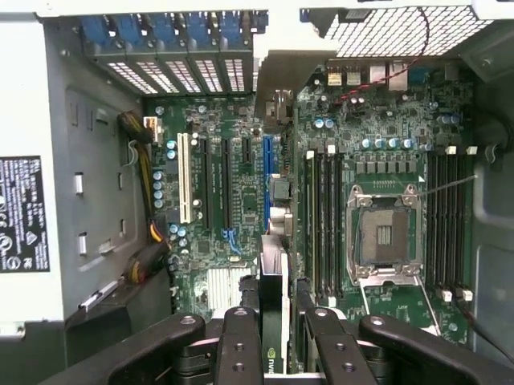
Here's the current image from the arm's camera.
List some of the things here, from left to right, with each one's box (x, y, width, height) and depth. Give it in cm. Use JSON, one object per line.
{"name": "white heat sink", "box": [108, 62, 50, 33], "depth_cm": 22.8}
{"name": "black cable bundle", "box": [117, 111, 36, 33], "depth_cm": 24.2}
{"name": "white heat sink", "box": [137, 62, 42, 31], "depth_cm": 22.9}
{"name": "green motherboard", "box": [145, 68, 328, 275], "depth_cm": 30.8}
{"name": "white heat sink", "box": [207, 268, 44, 42], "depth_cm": 31.5}
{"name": "blue cable", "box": [228, 229, 14, 26], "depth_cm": 30.6}
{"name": "white heat sink", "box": [324, 6, 168, 52], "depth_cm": 22.3}
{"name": "black cable bundle", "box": [457, 299, 57, 64], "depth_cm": 30.7}

